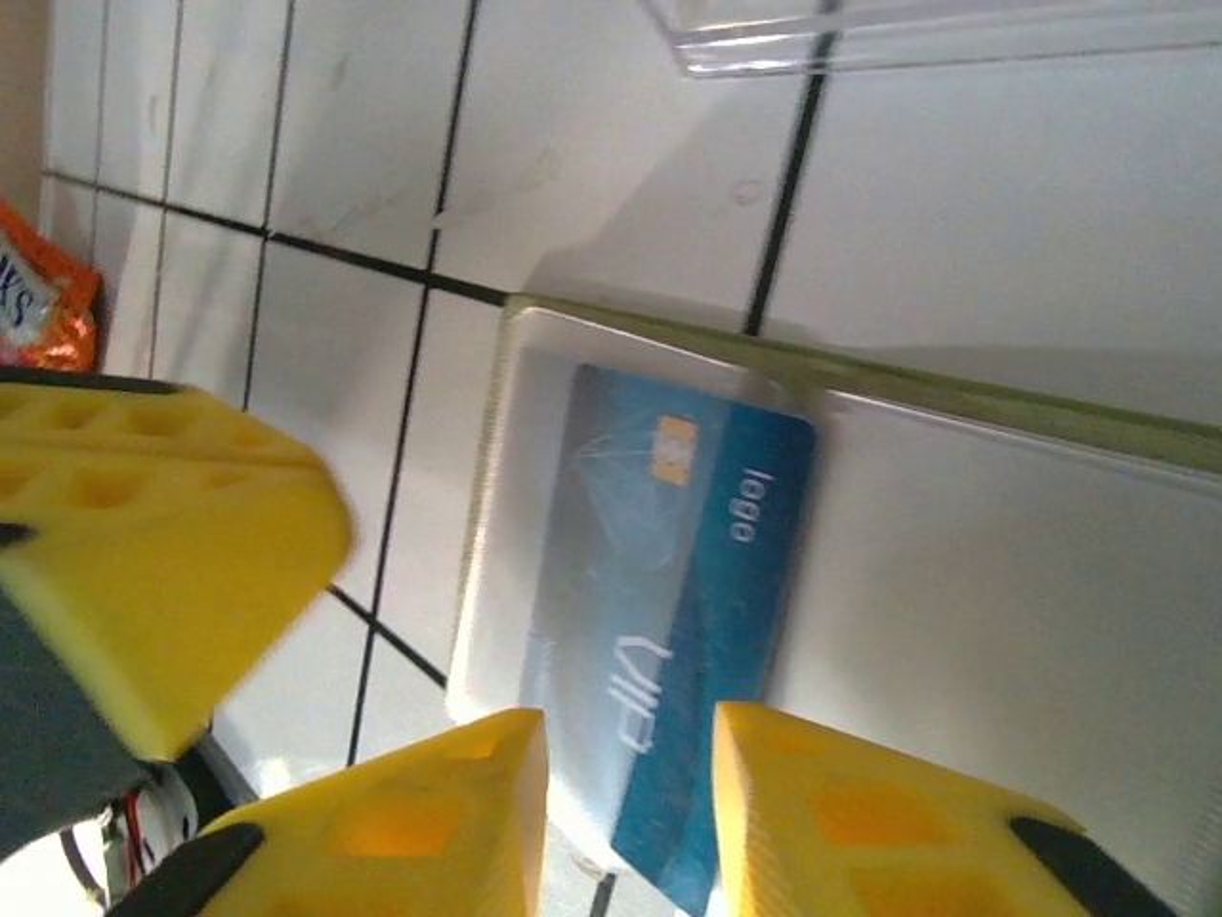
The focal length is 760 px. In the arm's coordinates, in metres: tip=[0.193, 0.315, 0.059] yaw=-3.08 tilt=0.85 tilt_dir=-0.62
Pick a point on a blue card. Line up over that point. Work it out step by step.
Blue card: at (669, 595)
Where the gripper would land: (774, 686)
Gap right in the picture ≈ -0.020 m
Gap up in the picture ≈ 0.013 m
Picture right, in the arm's axes = (cos(yaw), sin(yaw)) = (cos(-3.08), sin(-3.08)) = (-0.998, -0.062)
Picture up, in the arm's axes = (-sin(yaw), cos(yaw)) = (0.062, -0.998)
Move = gap right · picture right + gap up · picture up = -0.020 · (-0.998, -0.062) + 0.013 · (0.062, -0.998) = (0.021, -0.012) m
Target = tip + move = (0.193, 0.315) + (0.021, -0.012) = (0.214, 0.303) m
Length of the move = √(0.021² + (-0.012)²) = 0.024 m
Lined up to begin with (within 0.02 m)? 0.024 ≥ 0.02, so no
